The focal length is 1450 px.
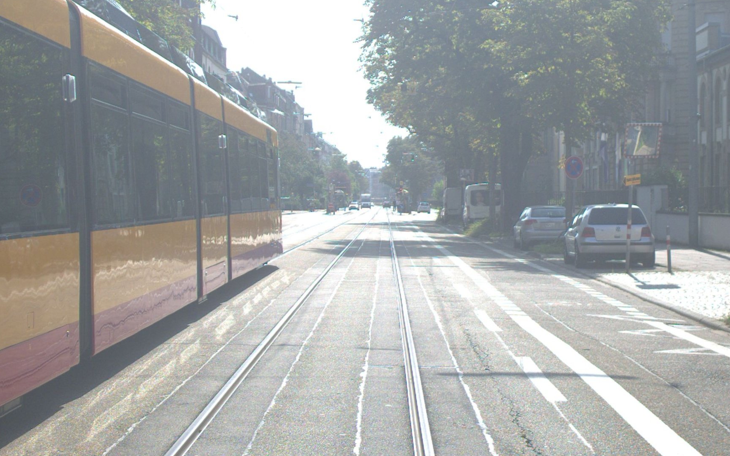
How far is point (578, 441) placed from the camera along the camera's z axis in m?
9.11

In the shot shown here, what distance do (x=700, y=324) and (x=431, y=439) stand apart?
10.6 meters

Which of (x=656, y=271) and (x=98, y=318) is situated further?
(x=656, y=271)

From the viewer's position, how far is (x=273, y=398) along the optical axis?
10.9 m

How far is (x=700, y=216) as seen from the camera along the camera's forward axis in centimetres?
4381

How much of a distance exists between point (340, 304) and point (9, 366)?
11859 millimetres

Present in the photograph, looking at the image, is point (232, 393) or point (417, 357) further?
point (417, 357)

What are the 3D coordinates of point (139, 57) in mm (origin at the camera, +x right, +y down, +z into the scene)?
(-1994, -1494, 12806)

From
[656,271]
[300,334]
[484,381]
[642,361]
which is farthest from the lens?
[656,271]

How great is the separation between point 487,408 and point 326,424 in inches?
54.2

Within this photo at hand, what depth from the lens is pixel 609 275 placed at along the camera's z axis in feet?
96.9

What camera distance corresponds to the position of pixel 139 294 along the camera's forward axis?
12.4 meters

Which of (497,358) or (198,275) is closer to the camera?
(497,358)

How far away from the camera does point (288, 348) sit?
1442cm

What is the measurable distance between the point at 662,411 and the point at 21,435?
454 centimetres

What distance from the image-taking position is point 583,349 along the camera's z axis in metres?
14.7

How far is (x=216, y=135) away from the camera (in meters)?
18.2

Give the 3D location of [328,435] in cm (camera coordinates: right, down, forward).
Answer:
(-23, 130, 918)

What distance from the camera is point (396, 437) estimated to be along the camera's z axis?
9.06 m

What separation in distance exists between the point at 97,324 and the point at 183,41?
155 ft

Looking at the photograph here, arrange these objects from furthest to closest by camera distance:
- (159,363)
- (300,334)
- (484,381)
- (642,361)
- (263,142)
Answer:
(263,142) > (300,334) > (642,361) > (159,363) > (484,381)

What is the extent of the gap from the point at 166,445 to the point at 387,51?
186ft

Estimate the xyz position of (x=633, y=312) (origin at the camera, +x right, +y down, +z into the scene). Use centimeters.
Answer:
(381, 119, 2069)
